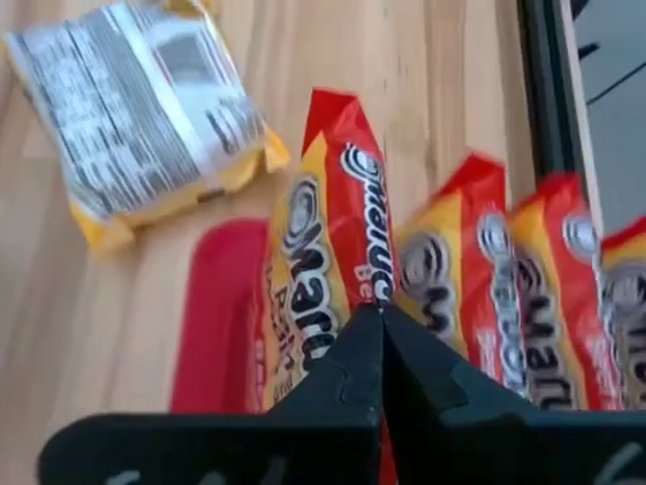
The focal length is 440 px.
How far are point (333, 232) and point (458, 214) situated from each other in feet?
0.142

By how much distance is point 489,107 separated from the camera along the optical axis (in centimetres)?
27.8

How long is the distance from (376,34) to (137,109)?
0.163 m

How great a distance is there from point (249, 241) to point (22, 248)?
0.376 ft

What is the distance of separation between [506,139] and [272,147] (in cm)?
14.8

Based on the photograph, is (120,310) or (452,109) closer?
(120,310)

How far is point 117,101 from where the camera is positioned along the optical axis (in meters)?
0.218

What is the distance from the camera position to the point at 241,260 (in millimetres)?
235

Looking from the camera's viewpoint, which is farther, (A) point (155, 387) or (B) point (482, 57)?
(B) point (482, 57)

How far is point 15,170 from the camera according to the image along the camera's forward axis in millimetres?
242

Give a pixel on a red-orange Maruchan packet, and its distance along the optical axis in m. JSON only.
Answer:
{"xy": [323, 256], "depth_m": 0.115}

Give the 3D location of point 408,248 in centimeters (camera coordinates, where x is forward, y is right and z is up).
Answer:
(13.5, 2.7, -0.2)

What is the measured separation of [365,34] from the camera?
0.948ft

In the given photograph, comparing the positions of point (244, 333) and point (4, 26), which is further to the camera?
point (4, 26)

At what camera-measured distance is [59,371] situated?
8.37 inches

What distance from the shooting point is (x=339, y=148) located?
124mm

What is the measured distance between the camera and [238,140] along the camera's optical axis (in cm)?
22.2

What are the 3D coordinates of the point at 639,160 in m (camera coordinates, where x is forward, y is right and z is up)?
(1.210, 0.911, 0.234)
